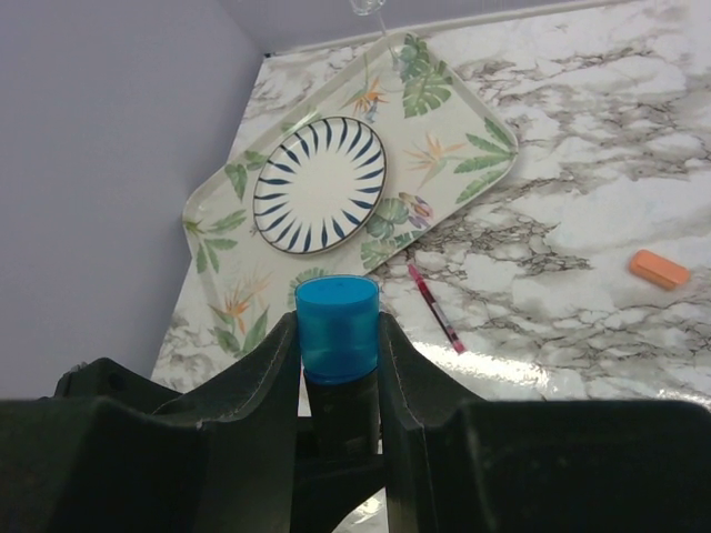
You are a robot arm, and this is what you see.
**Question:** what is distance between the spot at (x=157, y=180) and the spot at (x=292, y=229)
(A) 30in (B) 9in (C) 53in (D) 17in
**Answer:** B

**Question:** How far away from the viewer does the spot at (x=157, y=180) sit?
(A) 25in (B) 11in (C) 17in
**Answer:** A

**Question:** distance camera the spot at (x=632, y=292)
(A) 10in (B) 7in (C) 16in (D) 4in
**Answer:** C

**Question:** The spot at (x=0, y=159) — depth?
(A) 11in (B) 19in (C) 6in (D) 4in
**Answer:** B

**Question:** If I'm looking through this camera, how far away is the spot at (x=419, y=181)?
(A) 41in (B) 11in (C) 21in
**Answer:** C

